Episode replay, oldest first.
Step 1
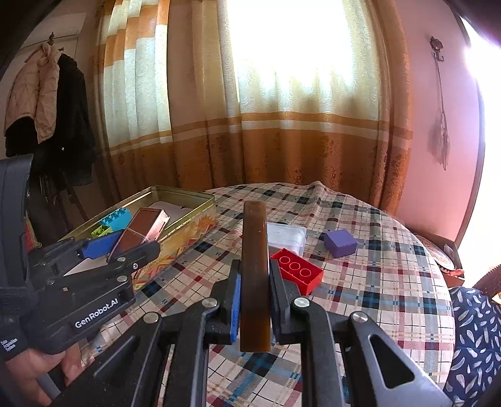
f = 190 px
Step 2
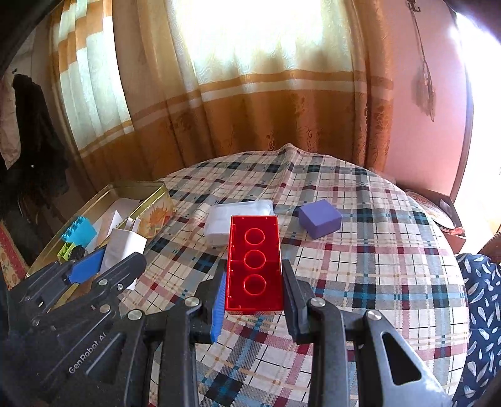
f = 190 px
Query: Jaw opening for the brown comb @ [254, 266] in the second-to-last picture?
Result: 0.016 m.
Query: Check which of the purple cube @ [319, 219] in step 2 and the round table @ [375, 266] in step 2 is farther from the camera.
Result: The purple cube.
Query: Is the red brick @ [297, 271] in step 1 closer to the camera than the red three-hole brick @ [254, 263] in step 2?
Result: No.
